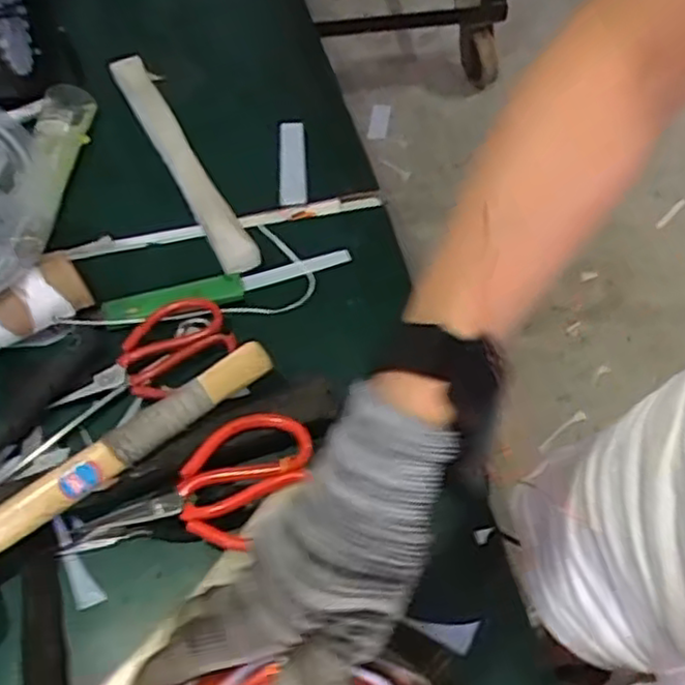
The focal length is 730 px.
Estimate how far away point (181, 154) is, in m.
0.680
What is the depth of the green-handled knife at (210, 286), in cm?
62.1
